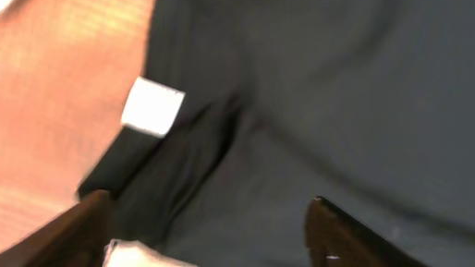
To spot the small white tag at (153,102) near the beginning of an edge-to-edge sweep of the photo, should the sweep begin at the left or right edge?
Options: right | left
left
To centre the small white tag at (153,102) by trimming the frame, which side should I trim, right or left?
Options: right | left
right
